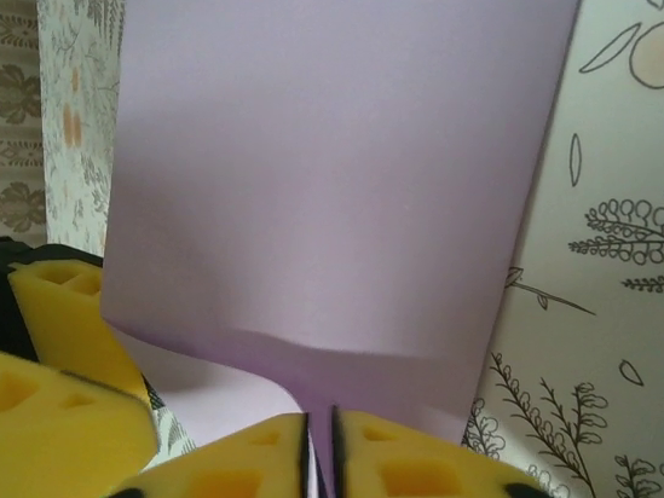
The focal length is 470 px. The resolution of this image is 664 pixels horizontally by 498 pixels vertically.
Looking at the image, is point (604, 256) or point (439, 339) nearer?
point (604, 256)

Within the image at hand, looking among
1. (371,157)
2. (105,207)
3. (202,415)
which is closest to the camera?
(371,157)

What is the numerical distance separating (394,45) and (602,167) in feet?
0.147

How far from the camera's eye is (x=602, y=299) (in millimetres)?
79

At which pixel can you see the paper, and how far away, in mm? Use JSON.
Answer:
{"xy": [335, 183], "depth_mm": 103}

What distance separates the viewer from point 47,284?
131mm

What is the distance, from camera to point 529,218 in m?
0.088

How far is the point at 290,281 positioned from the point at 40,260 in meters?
0.087

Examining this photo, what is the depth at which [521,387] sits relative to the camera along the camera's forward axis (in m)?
0.092

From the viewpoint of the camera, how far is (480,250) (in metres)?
0.093

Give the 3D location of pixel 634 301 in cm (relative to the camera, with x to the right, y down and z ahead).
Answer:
(4.8, 0.8, 7.6)

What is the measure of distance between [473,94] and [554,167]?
0.020m

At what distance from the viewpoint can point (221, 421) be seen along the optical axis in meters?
0.122

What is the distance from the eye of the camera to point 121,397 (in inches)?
3.86

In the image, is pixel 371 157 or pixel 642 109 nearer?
pixel 642 109

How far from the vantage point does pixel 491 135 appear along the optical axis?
3.48 inches

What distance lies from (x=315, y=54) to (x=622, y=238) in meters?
0.068

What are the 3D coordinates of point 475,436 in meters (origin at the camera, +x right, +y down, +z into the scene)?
(0.031, 0.040, 0.102)
